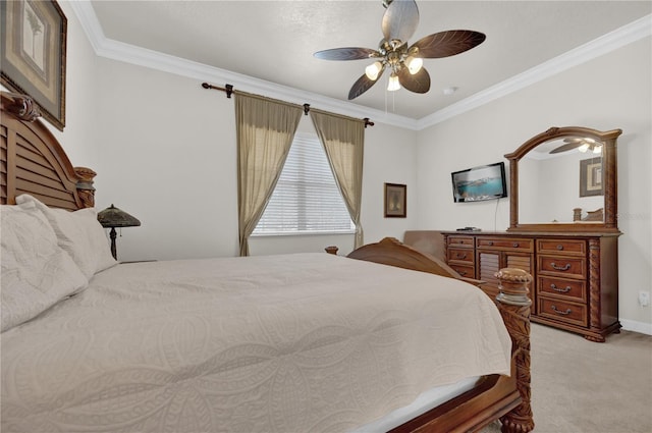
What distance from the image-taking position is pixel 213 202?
3.20m

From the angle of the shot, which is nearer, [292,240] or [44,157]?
[44,157]

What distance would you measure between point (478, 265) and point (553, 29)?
2.51m

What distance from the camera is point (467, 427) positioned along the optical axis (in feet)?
3.49

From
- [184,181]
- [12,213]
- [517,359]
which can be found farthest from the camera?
[184,181]

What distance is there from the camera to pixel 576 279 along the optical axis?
8.17 feet

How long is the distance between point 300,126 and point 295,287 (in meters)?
3.03

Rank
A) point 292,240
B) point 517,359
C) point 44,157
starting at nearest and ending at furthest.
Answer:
point 517,359
point 44,157
point 292,240

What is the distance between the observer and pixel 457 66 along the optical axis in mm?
3133

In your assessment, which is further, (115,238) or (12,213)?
(115,238)

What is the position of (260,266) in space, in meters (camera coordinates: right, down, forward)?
(-0.44, 0.33, 1.80)

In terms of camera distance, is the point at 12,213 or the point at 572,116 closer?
the point at 12,213

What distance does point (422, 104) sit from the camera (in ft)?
13.5

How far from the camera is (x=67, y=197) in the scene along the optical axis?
1859 mm

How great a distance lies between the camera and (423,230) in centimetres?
459

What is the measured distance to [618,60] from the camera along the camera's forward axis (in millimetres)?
2648

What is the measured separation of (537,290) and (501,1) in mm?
2675

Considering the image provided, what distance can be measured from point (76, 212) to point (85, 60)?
172cm

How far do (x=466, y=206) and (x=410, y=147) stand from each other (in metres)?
1.45

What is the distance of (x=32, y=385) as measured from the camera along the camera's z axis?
1.70 feet

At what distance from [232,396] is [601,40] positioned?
4.20 m

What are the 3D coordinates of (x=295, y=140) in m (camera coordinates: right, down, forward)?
(-0.42, -1.06, 3.77)

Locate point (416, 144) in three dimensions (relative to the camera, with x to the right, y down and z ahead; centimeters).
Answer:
(163, -131, 489)
